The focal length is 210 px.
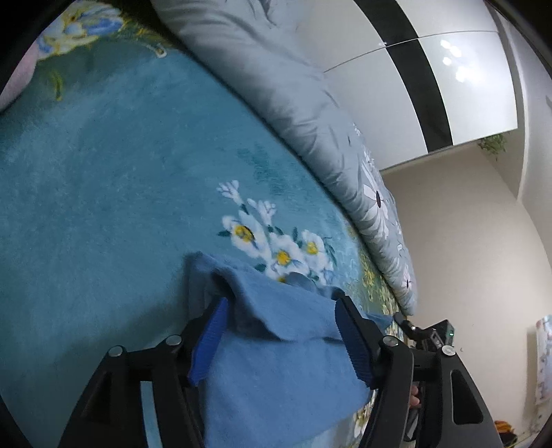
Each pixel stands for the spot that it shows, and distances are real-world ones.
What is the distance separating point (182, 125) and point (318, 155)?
25.1 cm

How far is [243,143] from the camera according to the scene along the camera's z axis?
0.253 m

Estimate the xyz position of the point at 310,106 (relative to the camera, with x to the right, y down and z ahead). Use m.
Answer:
(0.060, -0.262, 0.343)

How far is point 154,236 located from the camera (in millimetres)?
138

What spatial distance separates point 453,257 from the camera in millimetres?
1840

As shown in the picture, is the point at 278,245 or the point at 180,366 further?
the point at 278,245

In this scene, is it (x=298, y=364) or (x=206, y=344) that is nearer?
(x=206, y=344)

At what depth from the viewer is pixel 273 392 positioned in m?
0.154

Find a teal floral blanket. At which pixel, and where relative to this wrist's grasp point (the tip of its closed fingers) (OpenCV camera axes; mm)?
[120,190], offset (-117, -73, -10)

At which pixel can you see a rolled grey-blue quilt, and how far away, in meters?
[293,95], 0.298 meters

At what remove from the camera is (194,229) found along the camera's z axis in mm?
170

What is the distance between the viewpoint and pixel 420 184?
257.6 centimetres

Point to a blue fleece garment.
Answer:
(276, 379)

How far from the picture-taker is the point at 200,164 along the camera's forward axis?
191 millimetres

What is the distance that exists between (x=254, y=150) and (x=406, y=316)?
1.192 metres

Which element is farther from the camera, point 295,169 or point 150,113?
point 295,169

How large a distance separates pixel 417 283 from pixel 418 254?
1.244 feet

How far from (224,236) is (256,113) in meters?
0.225

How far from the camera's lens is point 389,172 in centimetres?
307.7

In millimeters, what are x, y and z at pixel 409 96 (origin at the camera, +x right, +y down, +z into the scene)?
(977, -1097, 1082)

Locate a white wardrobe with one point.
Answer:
[465,86]
